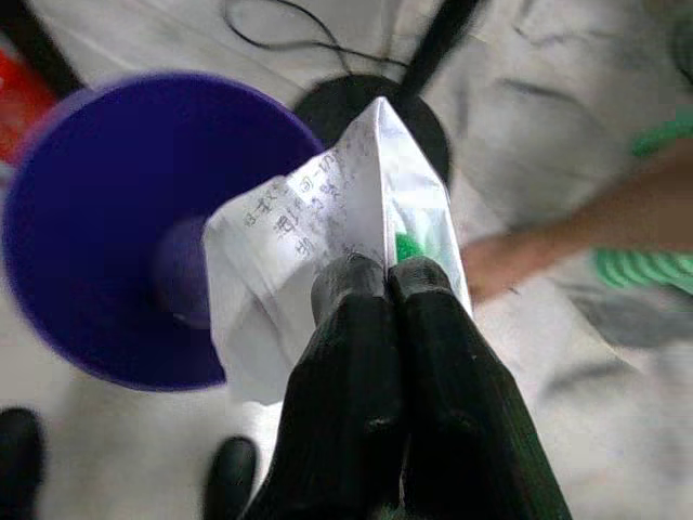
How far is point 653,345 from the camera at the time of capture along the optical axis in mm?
807

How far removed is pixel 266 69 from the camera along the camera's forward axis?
72.0 centimetres

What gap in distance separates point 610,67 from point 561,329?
55.6 cm

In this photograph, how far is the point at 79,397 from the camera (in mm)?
590

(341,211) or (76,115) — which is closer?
(341,211)

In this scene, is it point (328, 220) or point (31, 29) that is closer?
point (328, 220)

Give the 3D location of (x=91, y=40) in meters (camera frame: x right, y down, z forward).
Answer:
(-0.392, -0.330, 0.668)

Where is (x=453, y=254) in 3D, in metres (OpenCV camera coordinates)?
(0.035, 0.000, 0.142)

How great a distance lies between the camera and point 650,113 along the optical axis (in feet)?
2.93

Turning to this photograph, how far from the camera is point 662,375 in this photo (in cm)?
80.4

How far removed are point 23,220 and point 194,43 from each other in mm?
478

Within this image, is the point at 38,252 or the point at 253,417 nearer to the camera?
the point at 38,252

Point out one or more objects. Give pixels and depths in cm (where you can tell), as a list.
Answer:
- bin (97,218)
- paper (315,248): 13.3 cm

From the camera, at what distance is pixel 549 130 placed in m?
0.85

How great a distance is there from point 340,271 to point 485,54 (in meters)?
0.88

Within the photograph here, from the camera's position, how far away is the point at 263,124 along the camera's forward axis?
42.0cm

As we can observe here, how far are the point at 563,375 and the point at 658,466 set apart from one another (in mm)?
260

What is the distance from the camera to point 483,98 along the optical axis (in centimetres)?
82.1
